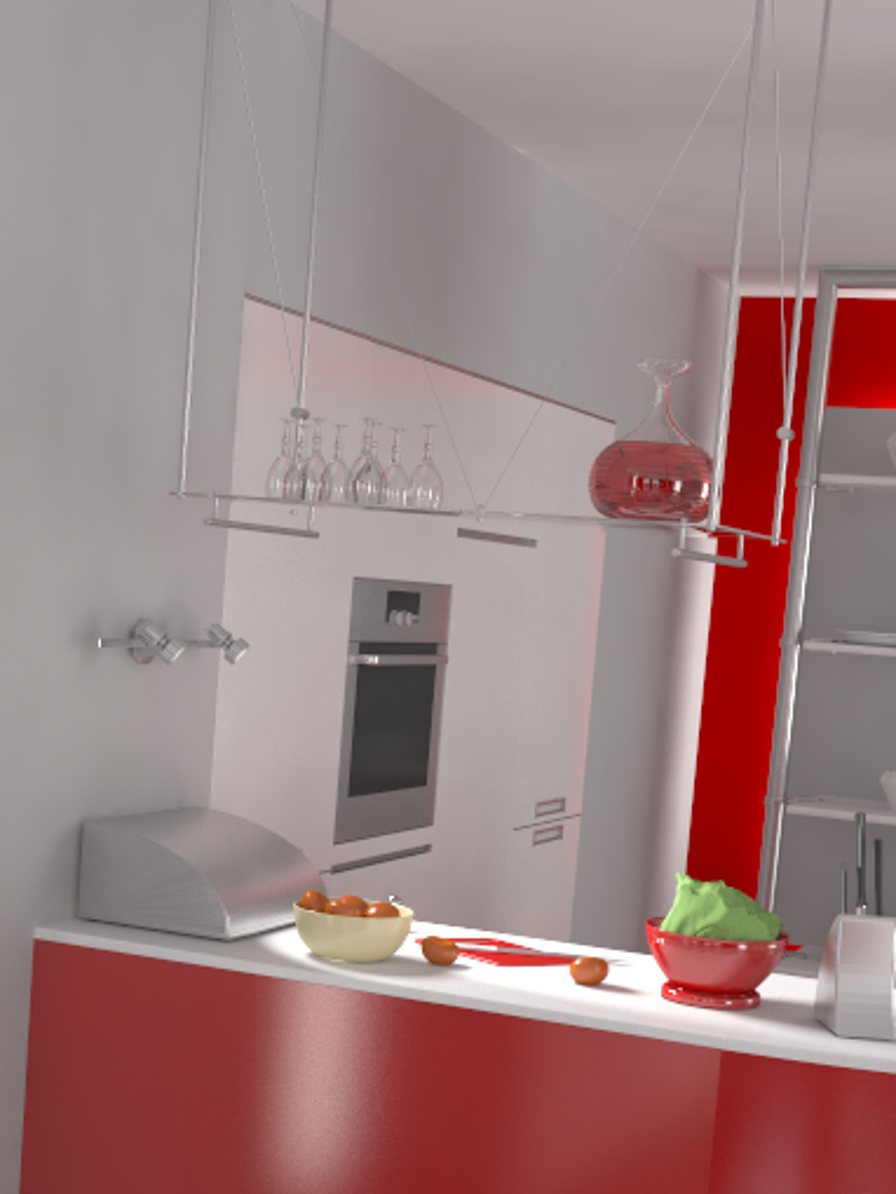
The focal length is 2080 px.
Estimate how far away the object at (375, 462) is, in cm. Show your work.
Edge pixels: (377, 422), (377, 503)
True size ≈ 13.5 cm
Size in pixels = 503 - 422 = 81 px
Depth = focal length * true size / size in pixels = 2080 * 13.5 / 81 = 346.7 cm
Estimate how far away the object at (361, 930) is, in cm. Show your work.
Edge pixels: (296, 927), (411, 930)
True size ≈ 19.3 cm
Size in pixels = sqrt((411 - 296)^2 + (930 - 927)^2) = 115 px
Depth = focal length * true size / size in pixels = 2080 * 19.3 / 115 = 349.1 cm
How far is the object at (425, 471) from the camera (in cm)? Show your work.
Edge pixels: (431, 426), (417, 509)
True size ≈ 13.9 cm
Size in pixels = sqrt((431 - 417)^2 + (509 - 426)^2) = 84 px
Depth = focal length * true size / size in pixels = 2080 * 13.9 / 84 = 344.2 cm
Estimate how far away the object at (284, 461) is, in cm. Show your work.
Edge pixels: (290, 418), (277, 500)
True size ≈ 14.2 cm
Size in pixels = sqrt((290 - 277)^2 + (500 - 418)^2) = 83 px
Depth = focal length * true size / size in pixels = 2080 * 14.2 / 83 = 355.9 cm
